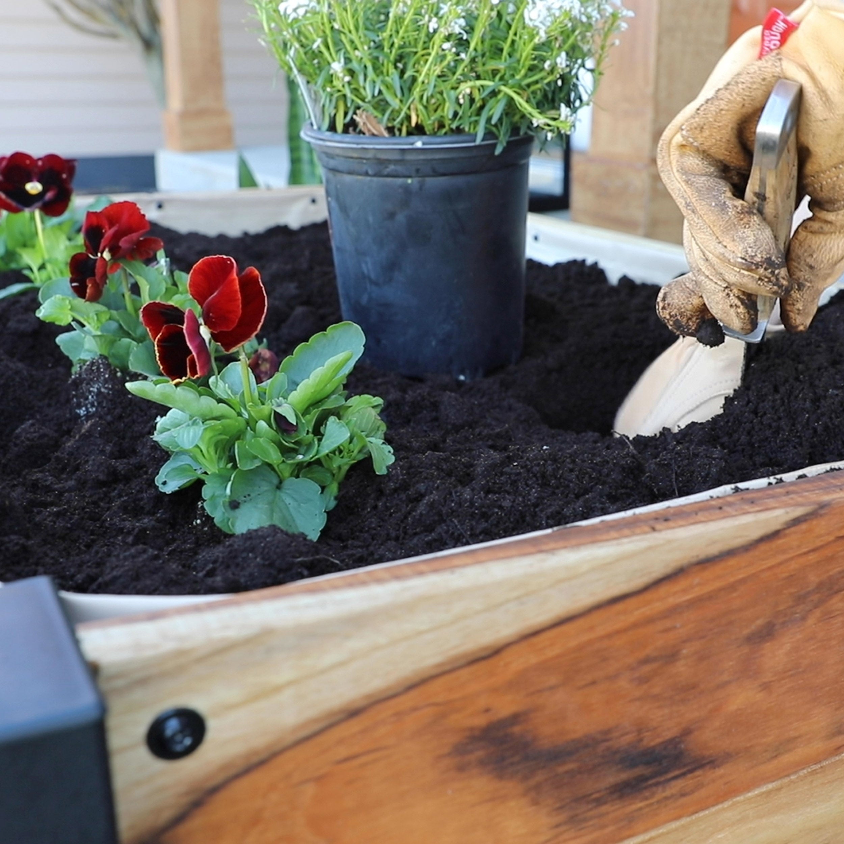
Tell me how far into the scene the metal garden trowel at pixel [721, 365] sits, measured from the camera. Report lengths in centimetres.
90.3 cm
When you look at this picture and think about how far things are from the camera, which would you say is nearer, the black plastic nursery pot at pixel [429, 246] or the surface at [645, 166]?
The black plastic nursery pot at pixel [429, 246]
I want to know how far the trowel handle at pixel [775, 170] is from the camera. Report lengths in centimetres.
76.3 cm
